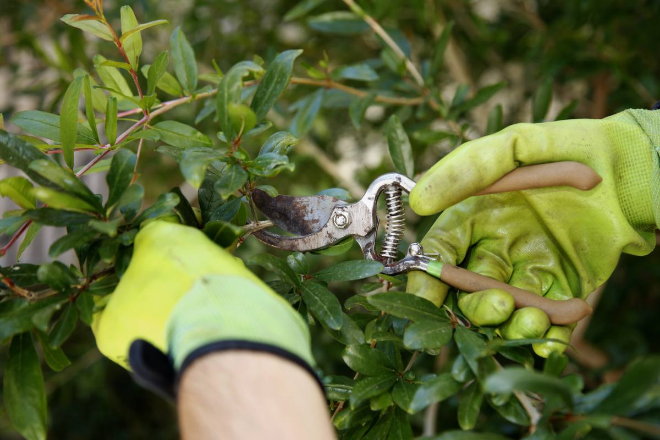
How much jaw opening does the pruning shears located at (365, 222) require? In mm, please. The pruning shears located at (365, 222): about 57 millimetres.
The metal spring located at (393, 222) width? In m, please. About 0.011 metres across.
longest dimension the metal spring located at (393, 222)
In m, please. around 0.046 metres
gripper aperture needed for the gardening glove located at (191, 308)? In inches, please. I'd put it at 3.9 inches.
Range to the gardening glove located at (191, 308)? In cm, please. Close to 42.9 centimetres.
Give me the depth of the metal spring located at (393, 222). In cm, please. I'd estimate 55.5 centimetres.
